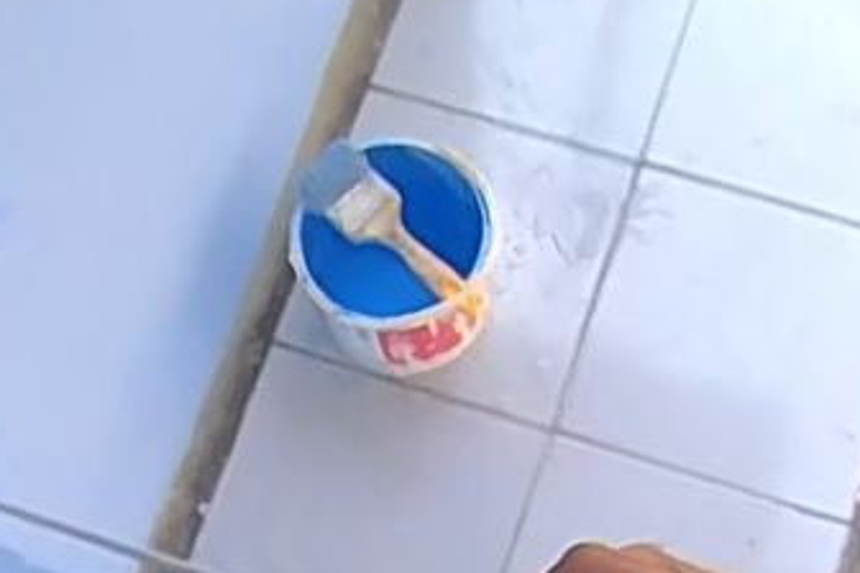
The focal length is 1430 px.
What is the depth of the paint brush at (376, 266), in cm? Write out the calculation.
Edge pixels: (297, 230), (489, 230)
Real span across the view ≈ 17.1 cm
Span in the image = 489 − 297 = 192 px
Distance = focal length × real span ÷ span in the image = 1430 × 17.1 ÷ 192 = 127.4 cm
